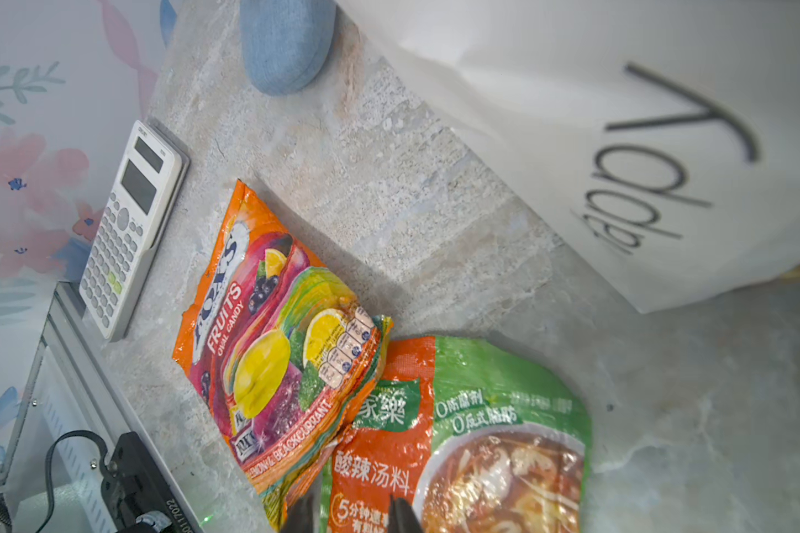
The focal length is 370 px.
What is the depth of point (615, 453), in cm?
14.1
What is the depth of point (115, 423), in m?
0.344
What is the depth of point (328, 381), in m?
0.175
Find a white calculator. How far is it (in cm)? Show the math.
Position in the image: (153, 167)
Edge pixels: (94, 320), (163, 139)
Apparent size = √((163 - 94)² + (320 - 139)²) = 194 px
Physical size ≈ 16.5 cm
Distance from the camera = focal length · physical size / apparent size = 370 · 16.5 / 194 = 31.5 cm
